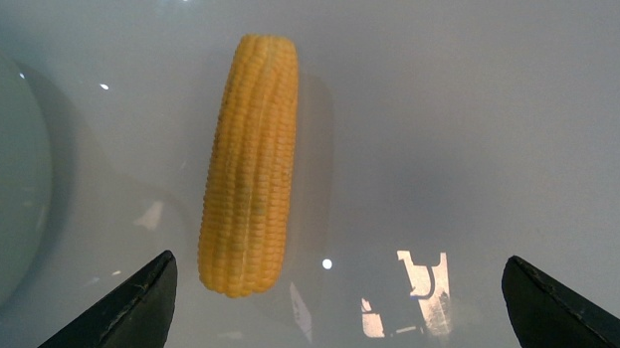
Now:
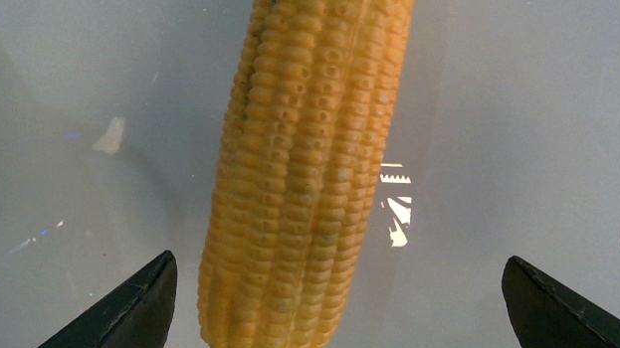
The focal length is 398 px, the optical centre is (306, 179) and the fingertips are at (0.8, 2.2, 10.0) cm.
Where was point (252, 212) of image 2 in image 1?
[220, 200]
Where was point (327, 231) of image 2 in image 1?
[258, 207]
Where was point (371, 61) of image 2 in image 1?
[271, 124]
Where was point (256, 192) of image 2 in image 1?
[221, 190]
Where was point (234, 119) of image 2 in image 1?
[212, 159]
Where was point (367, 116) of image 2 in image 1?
[273, 150]
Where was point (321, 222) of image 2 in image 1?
[254, 202]
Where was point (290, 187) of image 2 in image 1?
[237, 185]
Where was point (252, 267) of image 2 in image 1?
[221, 228]
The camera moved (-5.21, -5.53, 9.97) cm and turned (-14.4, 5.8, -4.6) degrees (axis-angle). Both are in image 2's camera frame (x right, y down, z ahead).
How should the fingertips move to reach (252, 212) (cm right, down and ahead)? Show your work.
In image 1: (220, 200)
Lens distortion: small
With the camera's turn undone = (220, 200) rotated by (14.4, -5.8, 4.6) degrees = (177, 89)
Shift in y = 89 − 212 = -123 px
Pixels from centre = 89 − 179 = -90 px
Depth = (focal length × move down − pixels from centre × move ahead) ÷ shift = (398 × (-5.53) − (-90) × 9.97) ÷ (-123) = (-2200.94 − (-897.3)) ÷ (-123) = -1303.64 ÷ (-123) = 10.6 cm
Right of the camera = (x − centre x) × depth ÷ focal length = (252 − 306) × 10.6 ÷ 398 = -1.4 cm
Down from the camera = (y − centre y) × depth ÷ focal length = (212 − 179) × 10.6 ÷ 398 = 0.9 cm
From the fingertips = (right, down, depth) − fingertips = (-1.4, 0.9, 10.6) − (0.8, 2.2, 10.0) = (-2.2, -1.3, 0.6) cm
Between the fingers? maybe
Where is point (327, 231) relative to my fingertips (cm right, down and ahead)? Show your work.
In image 1: (258, 207)
Lens distortion: small
With the camera's turn undone = (258, 207) rotated by (14.4, -5.8, 4.6) degrees = (217, 100)
Shift in y = 100 − 231 = -131 px
Pixels from centre = 100 − 179 = -79 px
Depth = (focal length × move down − pixels from centre × move ahead) ÷ shift = (398 × (-5.53) − (-79) × 9.97) ÷ (-131) = (-2200.94 − (-787.63)) ÷ (-131) = -1413.31 ÷ (-131) = 10.8 cm
Right of the camera = (x − centre x) × depth ÷ focal length = (327 − 306) × 10.8 ÷ 398 = 0.6 cm
Down from the camera = (y − centre y) × depth ÷ focal length = (231 − 179) × 10.8 ÷ 398 = 1.4 cm
From the fingertips = (right, down, depth) − fingertips = (0.6, 1.4, 10.8) − (0.8, 2.2, 10.0) = (-0.2, -0.8, 0.8) cm
Between the fingers? maybe
